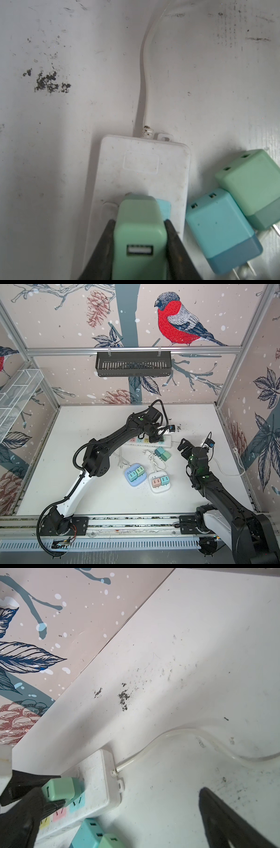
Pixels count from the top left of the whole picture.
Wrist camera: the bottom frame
### How far is the teal socket at x=77, y=802 displaced vertically from the end effector's aim, in the end effector frame in millimetres?
down: 139 mm

### How far forward along the approach axis does the teal socket at x=77, y=802 sit relative to the gripper's fingertips in millimetres?
87 mm

### How far do I need to slide sideways to line up with the teal socket at x=77, y=802 in millimetres?
left: 63 mm

